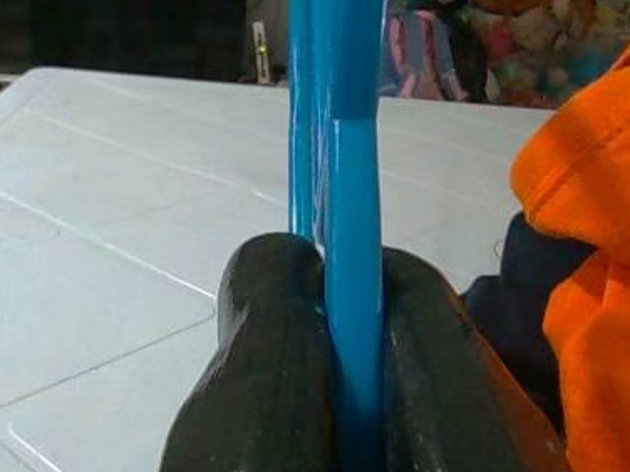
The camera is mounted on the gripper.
distance between the blue bar @ (351, 143) and point (39, 220): 34 cm
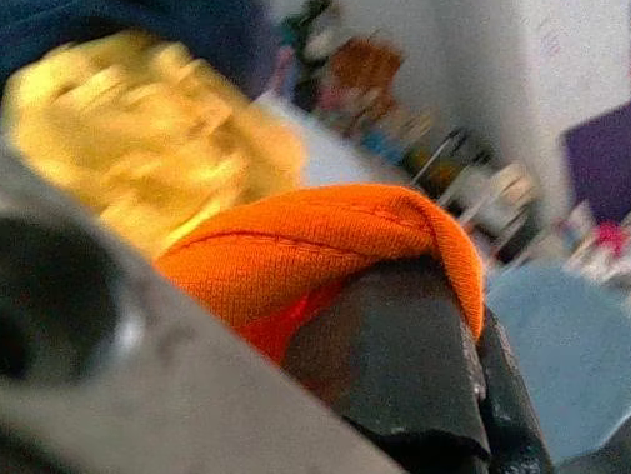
distance between point (320, 455) and the cloth @ (315, 248): 3 cm
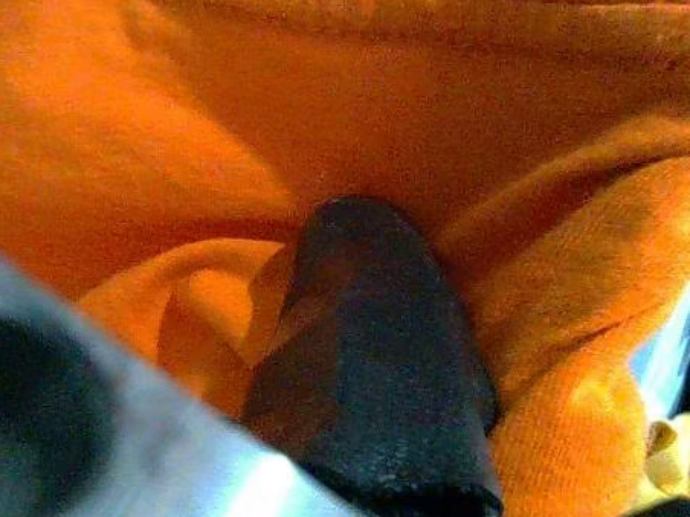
distance between point (599, 40) and point (545, 321): 3 cm
